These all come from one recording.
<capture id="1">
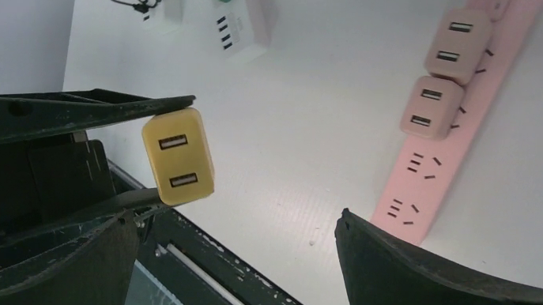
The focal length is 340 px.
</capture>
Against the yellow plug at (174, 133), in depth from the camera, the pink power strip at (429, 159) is farther.
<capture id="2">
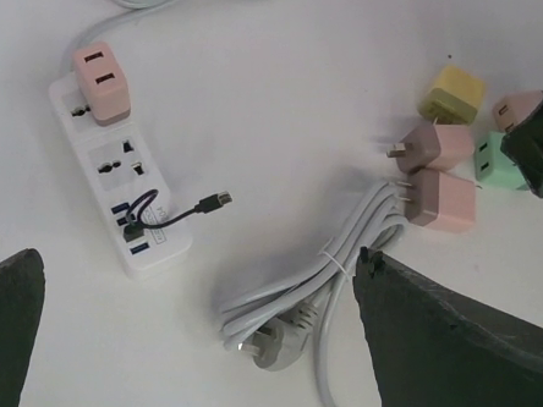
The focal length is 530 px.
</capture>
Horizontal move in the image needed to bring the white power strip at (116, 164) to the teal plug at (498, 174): right.
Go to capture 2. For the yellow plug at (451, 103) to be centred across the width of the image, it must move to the left.
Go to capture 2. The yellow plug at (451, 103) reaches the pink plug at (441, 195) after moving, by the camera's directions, 0.02 metres to the left, 0.08 metres down and 0.03 metres back.
